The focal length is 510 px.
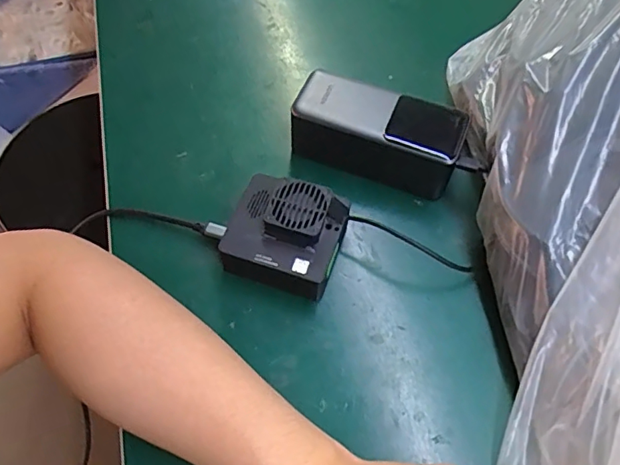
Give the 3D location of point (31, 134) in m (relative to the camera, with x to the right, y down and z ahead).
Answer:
(-0.446, -0.156, 0.786)

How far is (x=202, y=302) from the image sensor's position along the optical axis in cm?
36.5

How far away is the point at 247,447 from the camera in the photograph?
10.23 inches

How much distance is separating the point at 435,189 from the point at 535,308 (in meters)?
0.123

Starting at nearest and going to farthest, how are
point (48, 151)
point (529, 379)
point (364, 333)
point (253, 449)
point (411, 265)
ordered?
point (253, 449) → point (529, 379) → point (364, 333) → point (411, 265) → point (48, 151)

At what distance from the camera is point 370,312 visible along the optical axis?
36.2 cm

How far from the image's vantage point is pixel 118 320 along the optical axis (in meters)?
0.285

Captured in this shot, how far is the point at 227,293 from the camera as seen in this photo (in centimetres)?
36.8

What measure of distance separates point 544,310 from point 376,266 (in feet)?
0.385

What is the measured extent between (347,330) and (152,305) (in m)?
0.136

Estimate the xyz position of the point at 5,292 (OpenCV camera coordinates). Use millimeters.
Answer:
(-173, 34, 278)

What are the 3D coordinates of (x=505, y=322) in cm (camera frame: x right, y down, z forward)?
(12.7, 5.9, 34.0)

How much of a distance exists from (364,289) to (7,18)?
143.3cm

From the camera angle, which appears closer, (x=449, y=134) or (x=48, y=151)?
(x=449, y=134)

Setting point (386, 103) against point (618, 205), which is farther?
point (386, 103)

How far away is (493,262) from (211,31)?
360mm

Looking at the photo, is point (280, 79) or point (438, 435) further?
point (280, 79)

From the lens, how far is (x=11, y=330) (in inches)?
11.15

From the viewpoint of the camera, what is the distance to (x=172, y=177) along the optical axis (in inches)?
16.47

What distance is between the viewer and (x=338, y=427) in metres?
0.324

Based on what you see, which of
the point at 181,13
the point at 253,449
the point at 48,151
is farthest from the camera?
the point at 48,151

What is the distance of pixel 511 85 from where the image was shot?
15.11 inches
